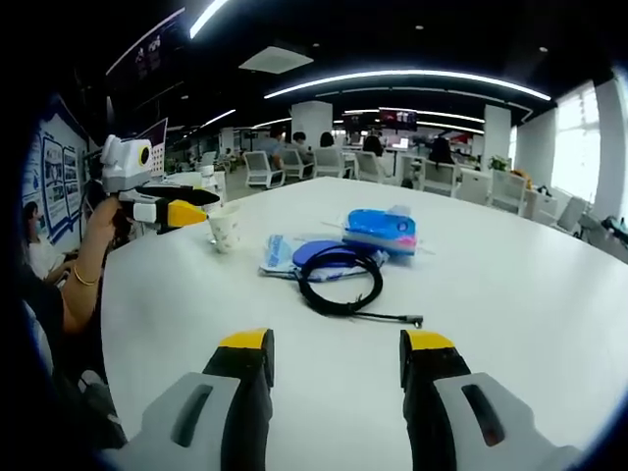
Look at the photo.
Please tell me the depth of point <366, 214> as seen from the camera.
About 39.8 centimetres
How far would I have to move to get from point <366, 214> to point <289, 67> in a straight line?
About 442.5 centimetres
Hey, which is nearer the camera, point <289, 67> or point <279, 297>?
Point <279, 297>
